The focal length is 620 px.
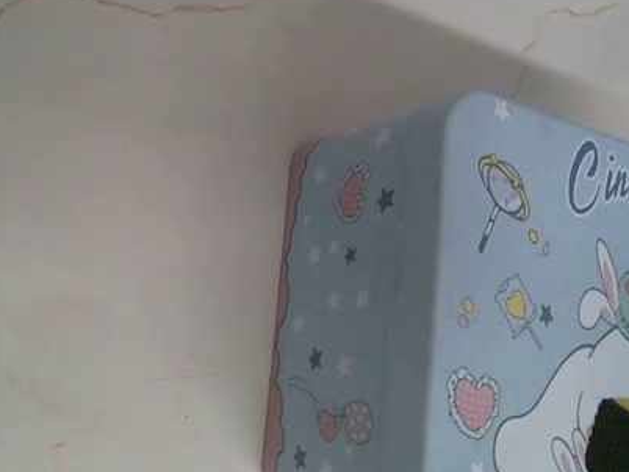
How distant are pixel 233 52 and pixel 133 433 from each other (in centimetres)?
12.6

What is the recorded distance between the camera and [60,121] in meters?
0.172

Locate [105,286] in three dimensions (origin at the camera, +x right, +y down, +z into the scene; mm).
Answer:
(-62, 15, 179)

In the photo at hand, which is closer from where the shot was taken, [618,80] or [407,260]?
[407,260]

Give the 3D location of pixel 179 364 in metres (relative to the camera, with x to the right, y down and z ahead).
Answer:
(-0.042, 0.040, 0.192)

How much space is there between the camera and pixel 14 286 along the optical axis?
165 mm

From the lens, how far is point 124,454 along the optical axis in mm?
181

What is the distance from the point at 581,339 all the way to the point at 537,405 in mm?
25

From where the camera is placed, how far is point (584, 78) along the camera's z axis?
0.318m

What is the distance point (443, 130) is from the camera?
0.502 feet

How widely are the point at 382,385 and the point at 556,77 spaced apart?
0.688ft

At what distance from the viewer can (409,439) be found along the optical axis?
0.494 ft

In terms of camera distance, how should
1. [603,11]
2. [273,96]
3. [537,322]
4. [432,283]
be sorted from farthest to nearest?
[603,11] → [273,96] → [537,322] → [432,283]

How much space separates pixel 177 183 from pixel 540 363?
4.62 inches

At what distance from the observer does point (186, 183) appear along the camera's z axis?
7.64 inches

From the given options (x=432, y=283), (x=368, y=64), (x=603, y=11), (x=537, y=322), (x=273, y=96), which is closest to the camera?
(x=432, y=283)

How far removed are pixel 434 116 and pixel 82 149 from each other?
0.100 meters

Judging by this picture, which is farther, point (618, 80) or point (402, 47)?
point (618, 80)

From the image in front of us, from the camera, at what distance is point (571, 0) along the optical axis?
31.4 centimetres

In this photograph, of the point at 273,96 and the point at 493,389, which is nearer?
the point at 493,389

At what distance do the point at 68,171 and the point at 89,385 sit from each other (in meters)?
0.062

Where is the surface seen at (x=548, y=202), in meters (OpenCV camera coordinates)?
(0.064, -0.010, 0.174)

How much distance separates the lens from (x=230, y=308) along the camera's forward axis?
202 mm
